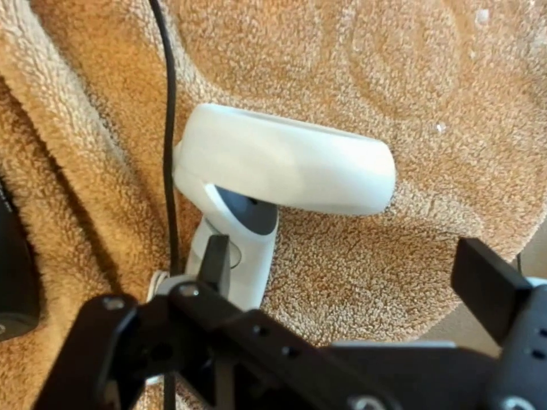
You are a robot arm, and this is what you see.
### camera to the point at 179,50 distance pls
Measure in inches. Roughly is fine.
8 in

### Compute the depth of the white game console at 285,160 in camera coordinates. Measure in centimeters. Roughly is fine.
15 cm

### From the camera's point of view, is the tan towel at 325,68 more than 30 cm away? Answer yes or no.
no

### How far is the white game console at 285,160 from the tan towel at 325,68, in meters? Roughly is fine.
0.11 m

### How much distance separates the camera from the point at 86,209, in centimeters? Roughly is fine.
19 cm

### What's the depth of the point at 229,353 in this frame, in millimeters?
90 mm

